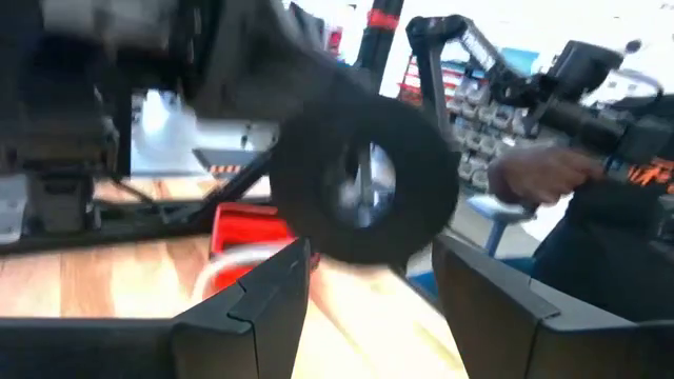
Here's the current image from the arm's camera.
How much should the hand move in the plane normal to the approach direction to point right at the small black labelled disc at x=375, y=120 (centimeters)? Right by 0.2 cm, then up by 3.8 cm.
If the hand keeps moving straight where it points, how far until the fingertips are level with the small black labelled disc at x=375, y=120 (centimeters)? Roughly 2.3 cm.
